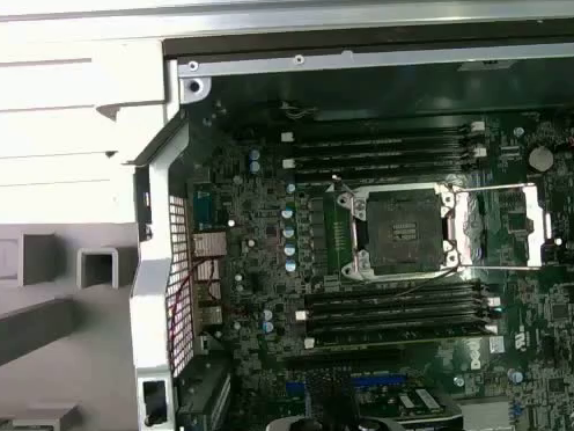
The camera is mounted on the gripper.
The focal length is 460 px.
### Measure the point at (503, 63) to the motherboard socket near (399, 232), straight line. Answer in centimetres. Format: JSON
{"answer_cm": 16.3}

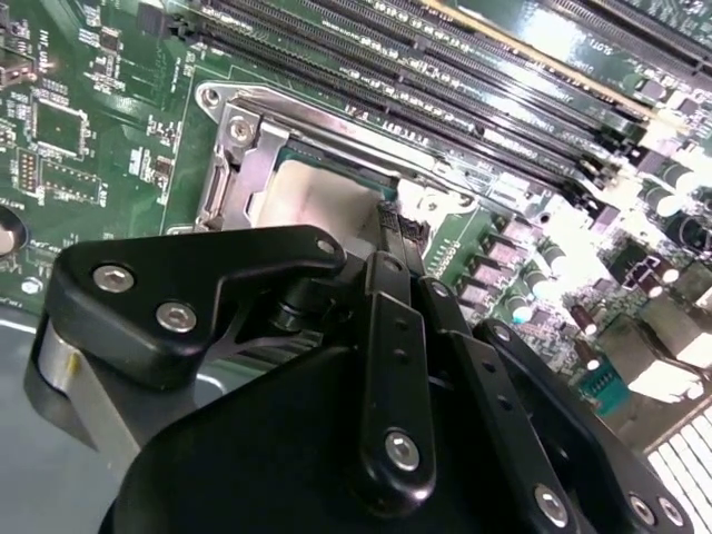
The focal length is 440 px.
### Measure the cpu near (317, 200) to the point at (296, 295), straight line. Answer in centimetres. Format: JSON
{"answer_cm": 5.6}

